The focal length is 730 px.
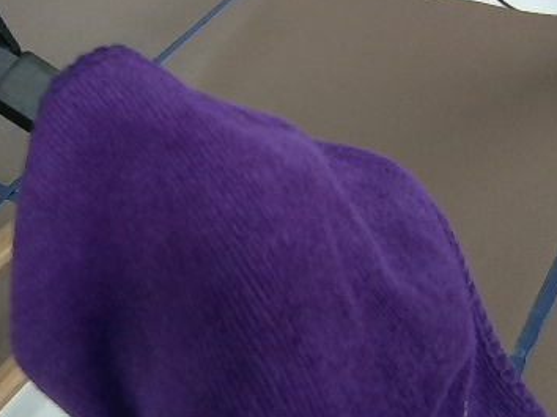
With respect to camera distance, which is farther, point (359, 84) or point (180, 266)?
point (359, 84)

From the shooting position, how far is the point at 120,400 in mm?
136

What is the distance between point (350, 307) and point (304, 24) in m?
0.611

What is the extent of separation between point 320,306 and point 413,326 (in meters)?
0.020

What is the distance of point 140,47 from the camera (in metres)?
0.715

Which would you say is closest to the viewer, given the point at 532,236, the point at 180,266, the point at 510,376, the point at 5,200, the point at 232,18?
the point at 180,266

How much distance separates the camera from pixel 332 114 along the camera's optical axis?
612 mm

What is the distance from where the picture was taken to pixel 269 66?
0.667 metres

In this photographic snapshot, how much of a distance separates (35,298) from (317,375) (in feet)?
0.178

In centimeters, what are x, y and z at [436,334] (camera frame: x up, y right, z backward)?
(-2.3, 2.9, -14.0)

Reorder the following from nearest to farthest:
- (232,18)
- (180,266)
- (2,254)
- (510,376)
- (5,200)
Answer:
1. (180,266)
2. (510,376)
3. (2,254)
4. (5,200)
5. (232,18)

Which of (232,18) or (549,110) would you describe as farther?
(232,18)

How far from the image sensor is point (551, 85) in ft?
1.987

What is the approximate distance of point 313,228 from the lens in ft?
0.433

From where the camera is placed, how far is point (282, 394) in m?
0.125

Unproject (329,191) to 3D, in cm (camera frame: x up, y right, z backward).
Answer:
(0.3, 1.0, -13.8)

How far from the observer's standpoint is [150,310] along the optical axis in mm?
130

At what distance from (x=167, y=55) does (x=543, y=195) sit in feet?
1.202

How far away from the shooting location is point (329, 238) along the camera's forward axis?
0.133 m

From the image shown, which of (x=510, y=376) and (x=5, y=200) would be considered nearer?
(x=510, y=376)

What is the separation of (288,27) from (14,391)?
1.537 ft

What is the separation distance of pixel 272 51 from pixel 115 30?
178 millimetres

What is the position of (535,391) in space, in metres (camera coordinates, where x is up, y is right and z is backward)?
(-0.102, 0.144, -0.431)
